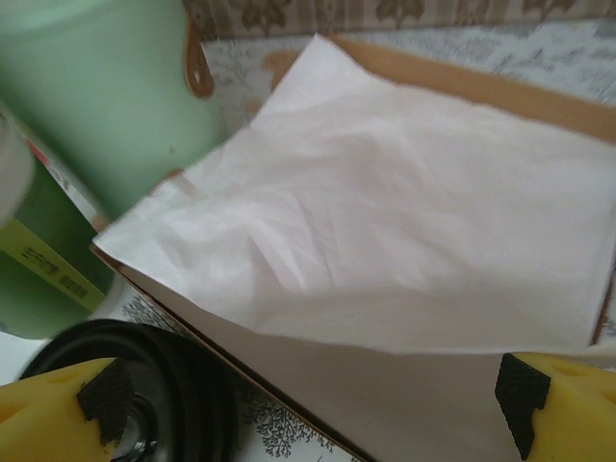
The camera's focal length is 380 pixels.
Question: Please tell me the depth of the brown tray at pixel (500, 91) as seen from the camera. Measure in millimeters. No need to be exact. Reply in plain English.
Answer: 223 mm, roughly.

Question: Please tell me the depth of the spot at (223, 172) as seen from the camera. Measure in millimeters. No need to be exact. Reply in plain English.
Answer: 209 mm, roughly.

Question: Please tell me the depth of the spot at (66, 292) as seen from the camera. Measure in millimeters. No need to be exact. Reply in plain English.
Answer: 182 mm, roughly.

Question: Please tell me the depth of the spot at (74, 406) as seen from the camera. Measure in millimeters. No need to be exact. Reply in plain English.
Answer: 72 mm, roughly.

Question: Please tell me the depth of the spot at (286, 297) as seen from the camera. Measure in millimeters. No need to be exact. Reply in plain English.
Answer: 166 mm, roughly.

